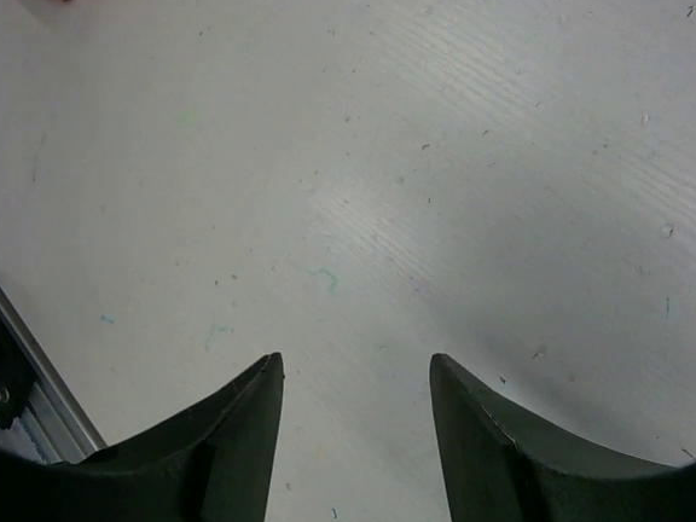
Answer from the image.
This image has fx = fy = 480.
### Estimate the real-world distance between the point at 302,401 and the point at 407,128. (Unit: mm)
about 152 mm

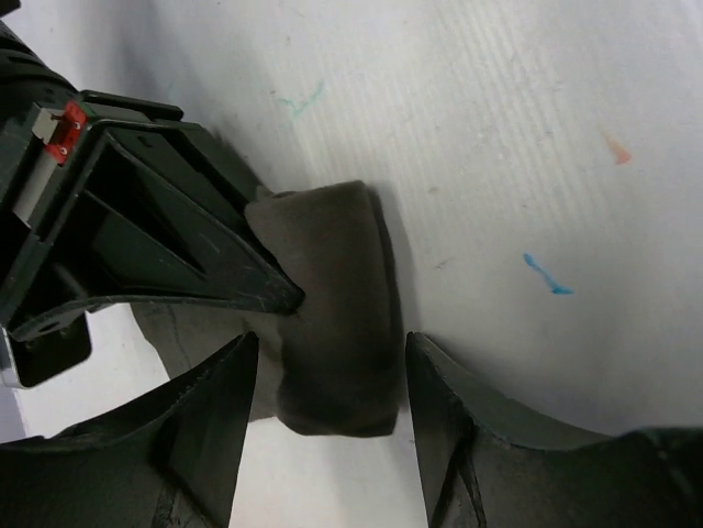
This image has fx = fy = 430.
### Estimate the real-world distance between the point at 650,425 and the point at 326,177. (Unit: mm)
about 127 mm

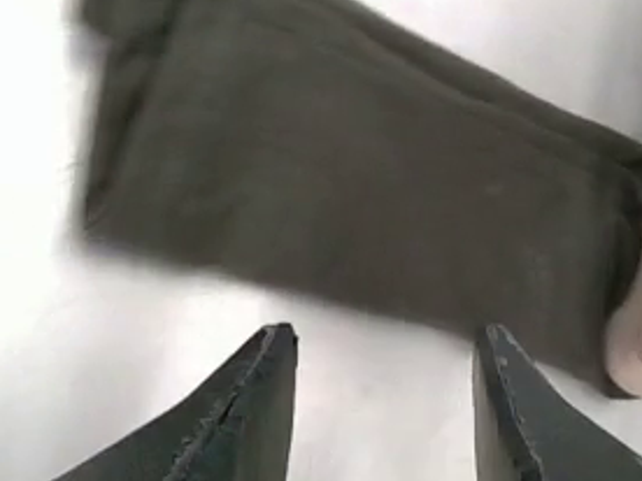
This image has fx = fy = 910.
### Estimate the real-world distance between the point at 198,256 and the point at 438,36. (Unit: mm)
about 107 mm

